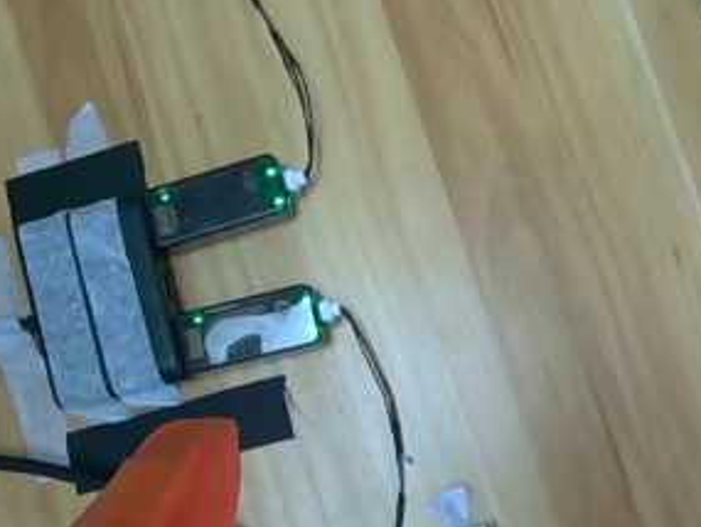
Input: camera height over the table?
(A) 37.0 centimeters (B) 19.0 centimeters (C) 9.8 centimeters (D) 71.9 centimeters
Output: (A) 37.0 centimeters
